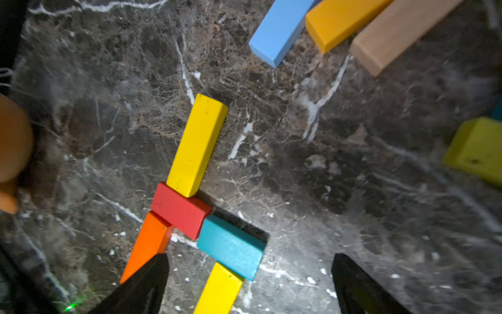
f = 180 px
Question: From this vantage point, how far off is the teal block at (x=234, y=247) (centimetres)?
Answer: It's roughly 15.5 cm from the lens.

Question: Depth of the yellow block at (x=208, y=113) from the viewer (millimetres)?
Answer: 163 mm from the camera.

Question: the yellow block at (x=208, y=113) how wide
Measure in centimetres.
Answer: Approximately 3.2 cm.

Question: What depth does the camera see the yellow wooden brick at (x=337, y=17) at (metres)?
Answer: Maybe 0.131 m.

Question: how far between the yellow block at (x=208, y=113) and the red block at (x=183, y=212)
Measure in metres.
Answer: Best guess: 0.091 m.

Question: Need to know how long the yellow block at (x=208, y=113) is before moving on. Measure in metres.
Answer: I'd say 0.090 m.

